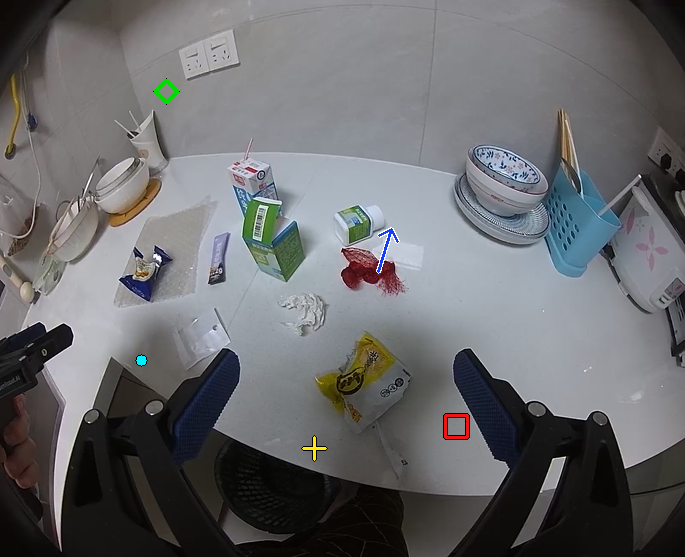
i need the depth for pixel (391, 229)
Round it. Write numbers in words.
Forty centimetres.
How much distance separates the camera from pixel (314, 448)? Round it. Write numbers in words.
Twenty-four centimetres.
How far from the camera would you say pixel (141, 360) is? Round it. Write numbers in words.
Twenty-nine centimetres.
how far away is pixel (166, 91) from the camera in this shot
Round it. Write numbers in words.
Forty-three centimetres.
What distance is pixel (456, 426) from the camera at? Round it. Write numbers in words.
Twenty-four centimetres.
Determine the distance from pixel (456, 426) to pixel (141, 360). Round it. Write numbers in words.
Forty-two centimetres.
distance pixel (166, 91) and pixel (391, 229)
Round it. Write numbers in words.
Sixty-nine centimetres.
